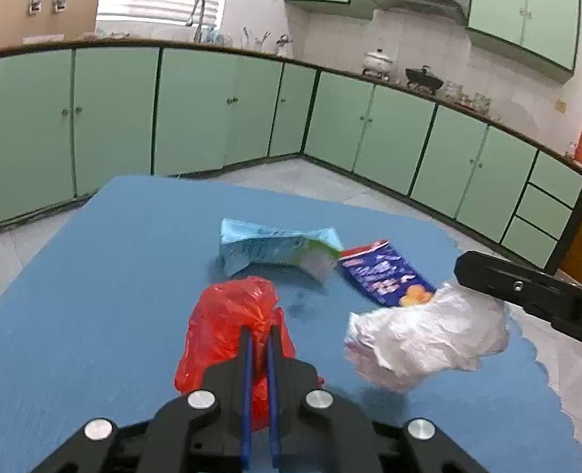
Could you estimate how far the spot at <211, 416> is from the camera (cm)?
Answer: 7cm
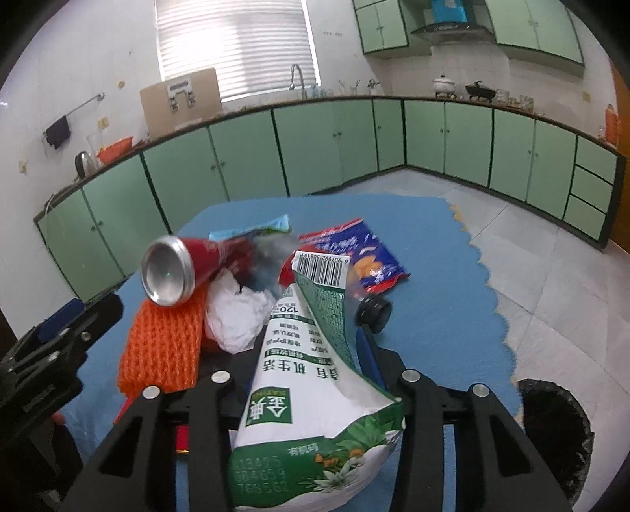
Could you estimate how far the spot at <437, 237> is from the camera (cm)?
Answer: 30cm
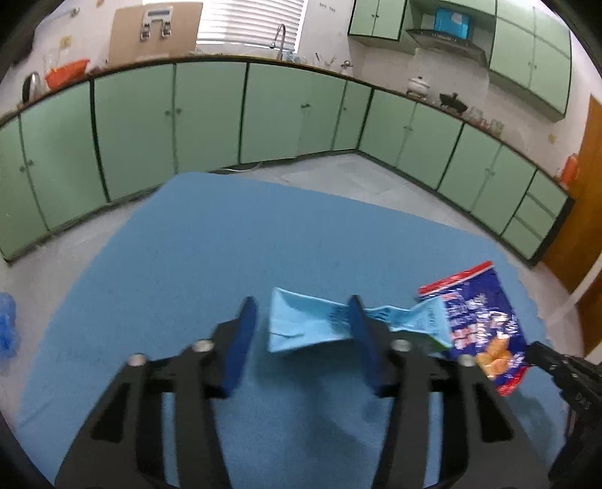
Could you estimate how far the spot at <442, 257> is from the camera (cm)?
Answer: 26cm
